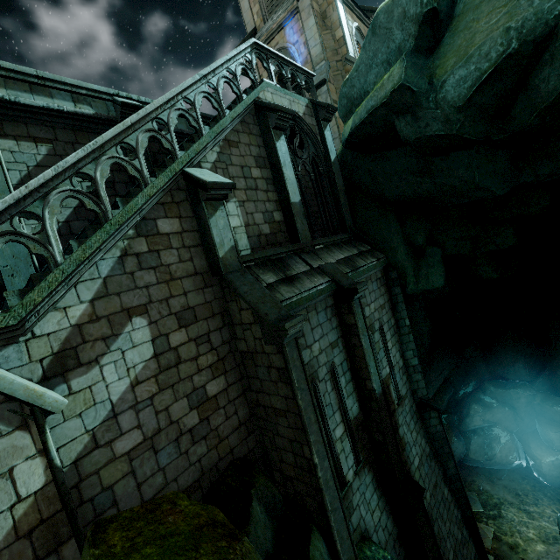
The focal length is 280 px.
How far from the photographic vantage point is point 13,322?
3.89 meters

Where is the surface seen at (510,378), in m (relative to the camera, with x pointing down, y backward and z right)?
(5.88, -16.73, 13.78)

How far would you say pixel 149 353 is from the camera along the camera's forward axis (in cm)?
530

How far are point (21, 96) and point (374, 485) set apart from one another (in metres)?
13.6

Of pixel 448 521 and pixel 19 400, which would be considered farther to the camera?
pixel 448 521

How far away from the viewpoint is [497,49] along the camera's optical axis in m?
5.16

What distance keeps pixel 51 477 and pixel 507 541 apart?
18.5m

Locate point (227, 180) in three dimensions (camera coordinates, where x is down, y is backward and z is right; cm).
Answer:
(-222, -627, -119)

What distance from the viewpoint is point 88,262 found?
15.6ft

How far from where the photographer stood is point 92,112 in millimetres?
7344

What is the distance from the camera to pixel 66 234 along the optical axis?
6.74 metres

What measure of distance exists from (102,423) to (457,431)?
19904 millimetres

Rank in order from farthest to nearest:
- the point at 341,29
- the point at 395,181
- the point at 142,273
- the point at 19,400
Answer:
the point at 341,29, the point at 395,181, the point at 142,273, the point at 19,400

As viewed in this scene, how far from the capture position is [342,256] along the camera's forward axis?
9.40 m

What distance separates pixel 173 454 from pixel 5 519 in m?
2.47

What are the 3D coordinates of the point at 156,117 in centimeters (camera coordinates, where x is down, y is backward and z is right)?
(-351, -605, -268)

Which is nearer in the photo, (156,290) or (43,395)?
(43,395)

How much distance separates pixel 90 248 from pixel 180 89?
4.33m

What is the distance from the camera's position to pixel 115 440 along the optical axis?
4695 millimetres

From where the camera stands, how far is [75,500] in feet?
13.8

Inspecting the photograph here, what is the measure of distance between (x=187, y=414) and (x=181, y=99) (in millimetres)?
7051

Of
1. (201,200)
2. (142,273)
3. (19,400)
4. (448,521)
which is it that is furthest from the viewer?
(448,521)

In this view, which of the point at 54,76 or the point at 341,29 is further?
the point at 341,29
